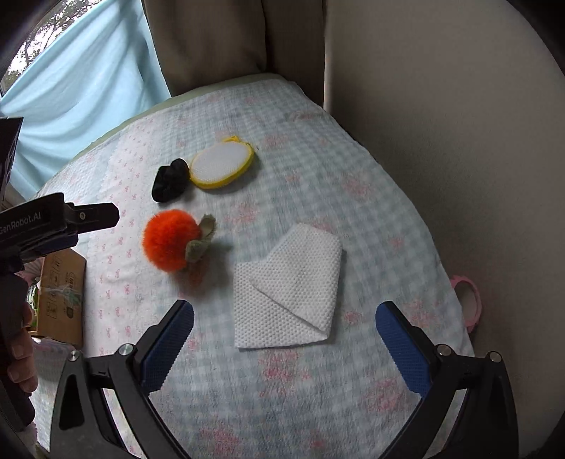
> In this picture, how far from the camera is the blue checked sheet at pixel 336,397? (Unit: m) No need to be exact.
Around 0.17 m.
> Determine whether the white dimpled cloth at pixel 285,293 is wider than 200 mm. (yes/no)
no
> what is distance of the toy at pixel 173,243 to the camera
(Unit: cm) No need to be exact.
Its depth is about 21 cm.
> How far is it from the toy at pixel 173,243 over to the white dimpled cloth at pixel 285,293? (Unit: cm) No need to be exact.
Around 13 cm.
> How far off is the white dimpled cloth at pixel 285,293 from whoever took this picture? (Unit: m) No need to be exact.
Estimated at 0.22 m.
